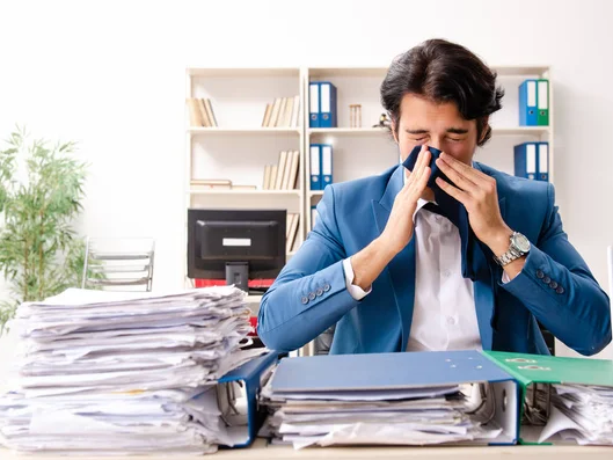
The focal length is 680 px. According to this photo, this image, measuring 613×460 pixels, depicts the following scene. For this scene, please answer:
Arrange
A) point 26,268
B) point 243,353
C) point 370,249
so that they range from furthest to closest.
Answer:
point 26,268
point 370,249
point 243,353

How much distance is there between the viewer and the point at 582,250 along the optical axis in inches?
184

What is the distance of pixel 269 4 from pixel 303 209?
4.86ft

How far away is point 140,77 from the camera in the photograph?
4.77m

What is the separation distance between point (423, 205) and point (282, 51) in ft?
11.4

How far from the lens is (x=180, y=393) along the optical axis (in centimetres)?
77

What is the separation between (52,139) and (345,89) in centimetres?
204

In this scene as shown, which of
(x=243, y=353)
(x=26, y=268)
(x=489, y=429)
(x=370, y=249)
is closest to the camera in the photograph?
(x=489, y=429)

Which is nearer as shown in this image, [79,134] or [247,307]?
[247,307]

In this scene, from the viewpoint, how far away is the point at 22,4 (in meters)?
4.78

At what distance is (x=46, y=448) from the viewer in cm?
78

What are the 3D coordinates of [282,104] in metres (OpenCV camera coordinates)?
(-0.16, -0.83, 4.54)

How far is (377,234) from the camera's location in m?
1.54

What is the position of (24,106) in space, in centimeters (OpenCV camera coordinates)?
(-194, -86, 476)

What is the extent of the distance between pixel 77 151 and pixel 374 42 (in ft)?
7.17

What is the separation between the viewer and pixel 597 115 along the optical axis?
4723 mm

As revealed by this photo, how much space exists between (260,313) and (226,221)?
6.33ft

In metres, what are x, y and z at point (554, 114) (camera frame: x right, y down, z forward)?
(1.73, -0.81, 4.73)

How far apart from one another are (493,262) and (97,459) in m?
0.93

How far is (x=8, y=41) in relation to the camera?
4783 mm

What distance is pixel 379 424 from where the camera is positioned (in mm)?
771

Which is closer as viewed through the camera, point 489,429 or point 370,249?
point 489,429

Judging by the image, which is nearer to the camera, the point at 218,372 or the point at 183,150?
the point at 218,372
